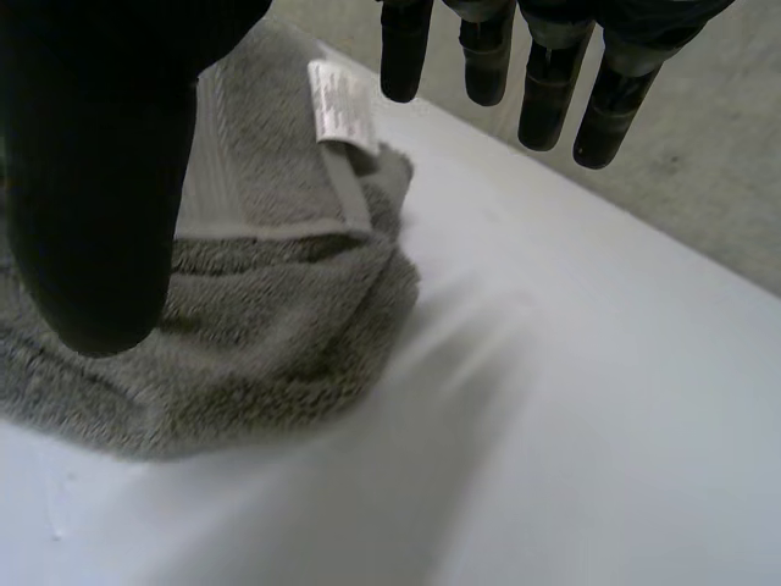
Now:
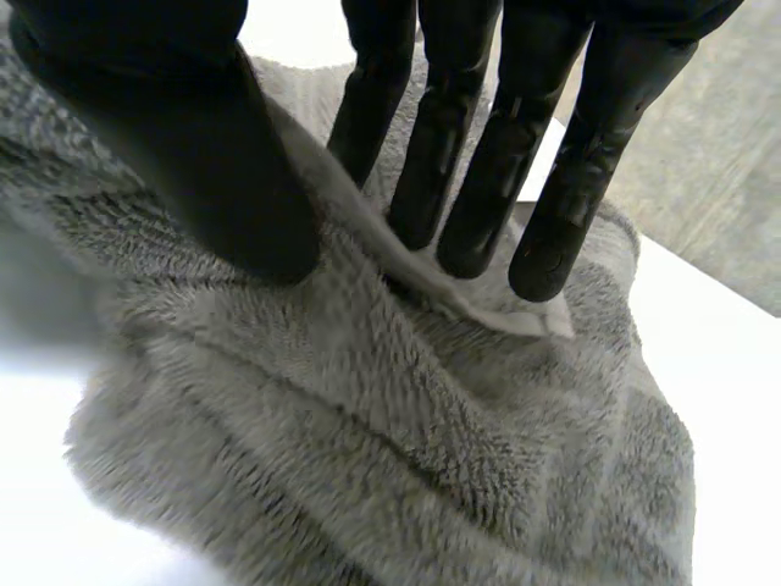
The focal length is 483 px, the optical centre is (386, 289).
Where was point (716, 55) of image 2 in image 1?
out of view
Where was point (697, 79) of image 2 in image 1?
out of view
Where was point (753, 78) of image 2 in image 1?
out of view
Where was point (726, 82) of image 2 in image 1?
out of view
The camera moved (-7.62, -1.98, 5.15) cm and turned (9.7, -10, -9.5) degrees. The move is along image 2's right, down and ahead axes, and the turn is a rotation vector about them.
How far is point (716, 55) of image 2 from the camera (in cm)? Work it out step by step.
In image 1: out of view, so can't triangulate
Depth ≈ 54.8 cm
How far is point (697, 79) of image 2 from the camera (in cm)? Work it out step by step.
In image 1: out of view, so can't triangulate
Depth ≈ 56.3 cm
